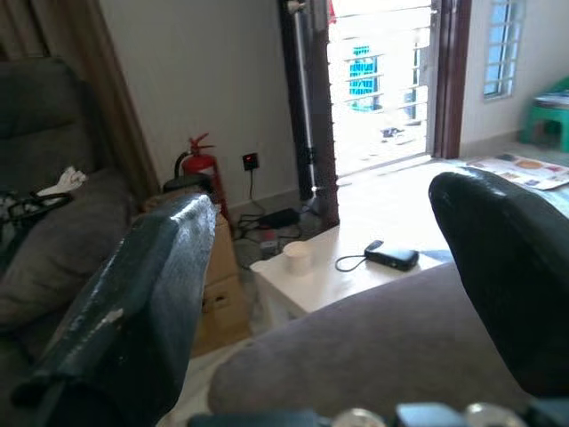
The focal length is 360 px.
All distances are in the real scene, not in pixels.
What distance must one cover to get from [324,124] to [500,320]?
36.03 inches

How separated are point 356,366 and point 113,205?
738 millimetres

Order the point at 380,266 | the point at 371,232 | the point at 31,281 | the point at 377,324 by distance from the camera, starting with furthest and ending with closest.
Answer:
the point at 371,232 > the point at 380,266 > the point at 31,281 > the point at 377,324

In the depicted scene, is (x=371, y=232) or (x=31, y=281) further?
(x=371, y=232)

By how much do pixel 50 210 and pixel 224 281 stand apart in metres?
0.487

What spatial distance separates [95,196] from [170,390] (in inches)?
37.78

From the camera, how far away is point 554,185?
173.1 cm

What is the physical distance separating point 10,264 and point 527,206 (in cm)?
88.6

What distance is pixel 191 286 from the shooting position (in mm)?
77

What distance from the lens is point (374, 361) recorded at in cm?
35.5

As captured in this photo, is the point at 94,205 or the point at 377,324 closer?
the point at 377,324

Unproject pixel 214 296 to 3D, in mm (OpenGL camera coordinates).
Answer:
(-205, -261, -1058)

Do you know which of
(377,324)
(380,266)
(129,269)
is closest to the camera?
(129,269)

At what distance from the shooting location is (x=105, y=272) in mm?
62

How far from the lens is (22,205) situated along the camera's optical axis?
3.023ft

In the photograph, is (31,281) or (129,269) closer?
(129,269)

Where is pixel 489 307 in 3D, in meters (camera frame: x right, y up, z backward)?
(0.046, -0.022, -0.079)

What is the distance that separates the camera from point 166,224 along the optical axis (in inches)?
2.84

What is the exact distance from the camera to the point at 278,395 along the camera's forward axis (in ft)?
1.116

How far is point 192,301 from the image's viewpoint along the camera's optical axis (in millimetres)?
77

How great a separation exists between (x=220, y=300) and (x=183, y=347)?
3.412 ft

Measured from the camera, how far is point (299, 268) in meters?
0.859

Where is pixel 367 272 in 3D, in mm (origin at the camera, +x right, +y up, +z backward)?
(195, -148, -829)
